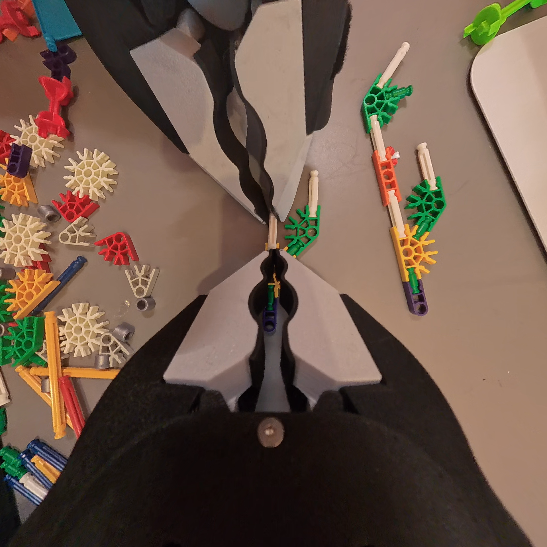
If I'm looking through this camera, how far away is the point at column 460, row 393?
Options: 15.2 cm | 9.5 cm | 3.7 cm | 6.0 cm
15.2 cm
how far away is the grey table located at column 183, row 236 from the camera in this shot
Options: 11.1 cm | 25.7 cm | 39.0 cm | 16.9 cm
16.9 cm
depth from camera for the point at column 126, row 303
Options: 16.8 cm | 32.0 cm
16.8 cm
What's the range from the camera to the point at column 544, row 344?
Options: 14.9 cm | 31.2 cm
14.9 cm
